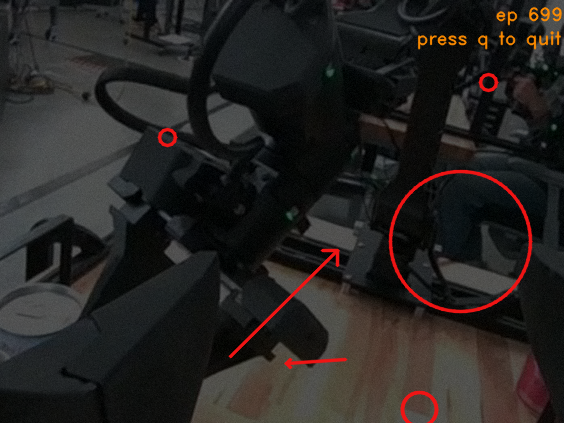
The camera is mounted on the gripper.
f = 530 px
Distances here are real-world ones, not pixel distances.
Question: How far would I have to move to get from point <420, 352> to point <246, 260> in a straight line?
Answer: approx 1.4 feet

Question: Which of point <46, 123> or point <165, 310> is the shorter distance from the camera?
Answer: Point <165, 310> is the nearer one.

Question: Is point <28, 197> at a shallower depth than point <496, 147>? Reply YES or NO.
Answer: NO

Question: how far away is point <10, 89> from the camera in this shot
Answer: It's roughly 12.8 feet from the lens.

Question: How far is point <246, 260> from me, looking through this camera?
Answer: Roughly 1.0 feet from the viewpoint.

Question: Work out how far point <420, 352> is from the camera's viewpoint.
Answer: The camera is 2.2 feet from point <420, 352>.

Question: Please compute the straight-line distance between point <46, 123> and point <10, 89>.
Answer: About 2.2 feet, straight-line.

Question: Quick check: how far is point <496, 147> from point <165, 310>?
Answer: I get 6.3 feet.

